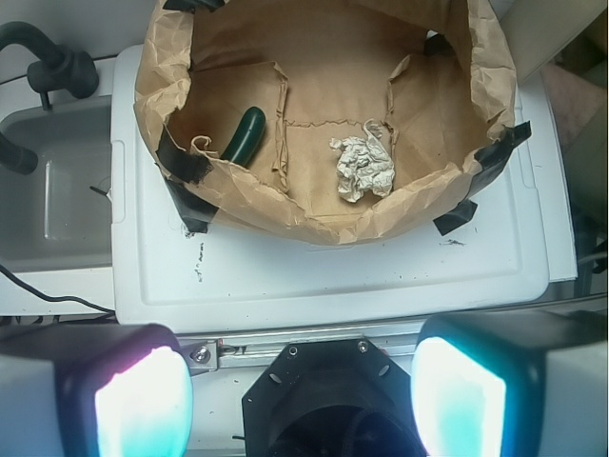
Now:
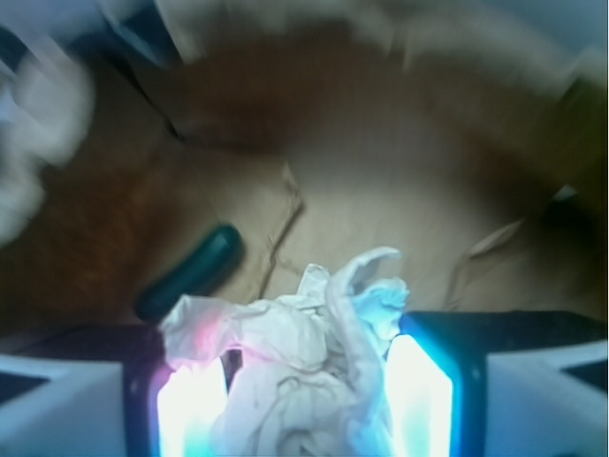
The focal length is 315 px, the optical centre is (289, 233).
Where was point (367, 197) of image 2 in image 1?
[324, 70]
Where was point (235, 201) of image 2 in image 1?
[246, 98]
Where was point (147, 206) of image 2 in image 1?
[190, 119]
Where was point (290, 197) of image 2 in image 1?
[282, 83]
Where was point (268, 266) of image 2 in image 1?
[283, 126]
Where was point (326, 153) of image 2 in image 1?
[291, 51]
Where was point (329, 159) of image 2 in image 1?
[294, 54]
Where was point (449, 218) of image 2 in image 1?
[374, 68]
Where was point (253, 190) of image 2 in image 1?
[255, 88]
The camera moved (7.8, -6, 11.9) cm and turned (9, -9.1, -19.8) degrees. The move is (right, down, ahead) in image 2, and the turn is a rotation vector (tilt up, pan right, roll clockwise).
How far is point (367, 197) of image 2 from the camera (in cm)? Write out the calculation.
Match in image 1: (324, 70)
Lens distortion: small
Without the rotation = (324, 70) rotated by (-9, 9.1, 19.8) degrees = (416, 151)
Parallax in x = 416 - 367 = 49 px
Pixels from centre = 416 - 289 = 127 px
Depth = (focal length * move right - pixels from centre * move ahead) / parallax = (315 * 7.8 - 127 * 11.9) / 49 = (2457 - 1511.3) / 49 = 945.7 / 49 = 19.3 cm
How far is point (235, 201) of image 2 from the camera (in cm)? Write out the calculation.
Match in image 1: (246, 98)
Lens distortion: small
Without the rotation = (246, 98) rotated by (-9, 9.1, 19.8) degrees = (334, 155)
Parallax in x = 334 - 235 = 99 px
Pixels from centre = 334 - 289 = 45 px
Depth = (focal length * move right - pixels from centre * move ahead) / parallax = (315 * 7.8 - 45 * 11.9) / 99 = (2457 - 535.5) / 99 = 1921.5 / 99 = 19.4 cm
